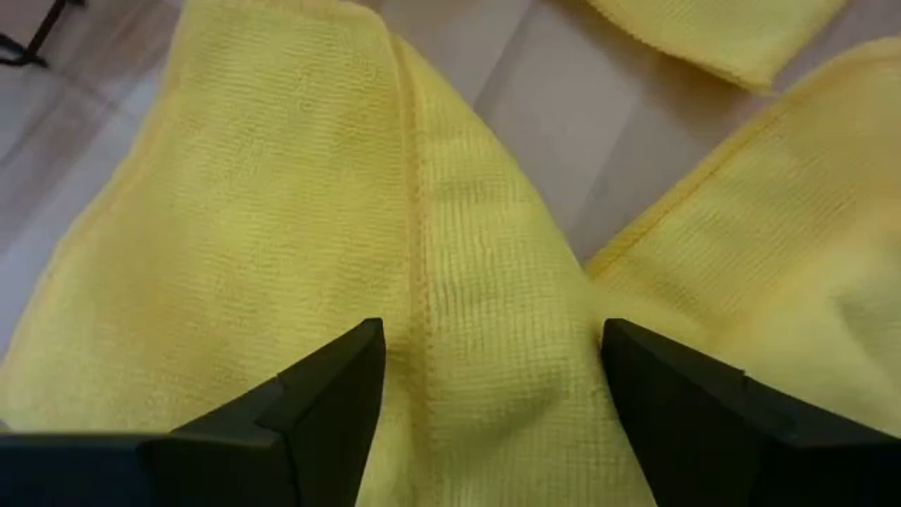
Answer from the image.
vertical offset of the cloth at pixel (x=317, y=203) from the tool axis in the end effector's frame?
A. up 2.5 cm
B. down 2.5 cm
A
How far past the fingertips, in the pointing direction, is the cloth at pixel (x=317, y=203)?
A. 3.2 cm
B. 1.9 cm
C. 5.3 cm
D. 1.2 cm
A
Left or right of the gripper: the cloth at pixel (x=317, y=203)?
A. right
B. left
B
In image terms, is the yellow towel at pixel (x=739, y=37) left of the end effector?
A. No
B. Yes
A
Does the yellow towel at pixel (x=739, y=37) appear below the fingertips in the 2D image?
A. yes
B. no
B
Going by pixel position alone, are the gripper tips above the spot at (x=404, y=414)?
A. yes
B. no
A
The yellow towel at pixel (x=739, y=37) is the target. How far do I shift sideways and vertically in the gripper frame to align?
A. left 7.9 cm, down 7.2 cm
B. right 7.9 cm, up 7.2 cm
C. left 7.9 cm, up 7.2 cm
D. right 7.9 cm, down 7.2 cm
B
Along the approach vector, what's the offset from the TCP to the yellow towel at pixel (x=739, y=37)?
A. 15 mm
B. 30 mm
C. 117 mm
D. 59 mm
D
